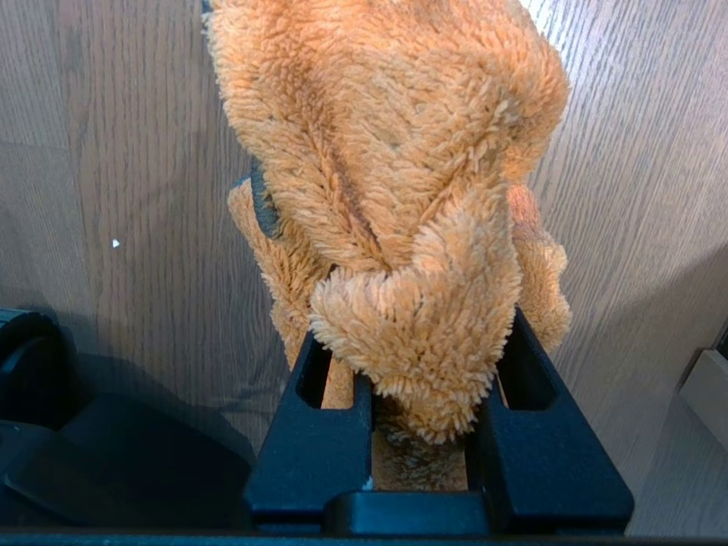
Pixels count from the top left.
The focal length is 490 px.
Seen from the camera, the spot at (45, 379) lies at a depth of 0.435 m.
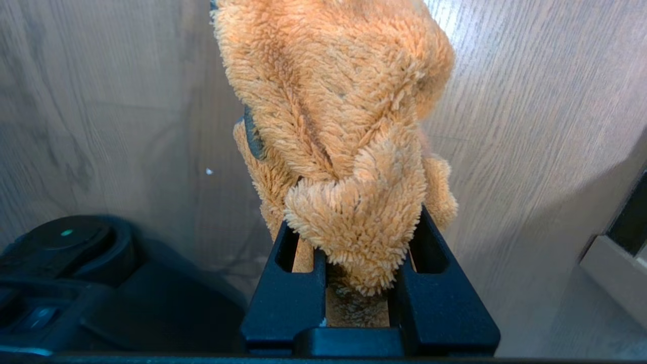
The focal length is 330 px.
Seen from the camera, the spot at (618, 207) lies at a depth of 0.423 m.
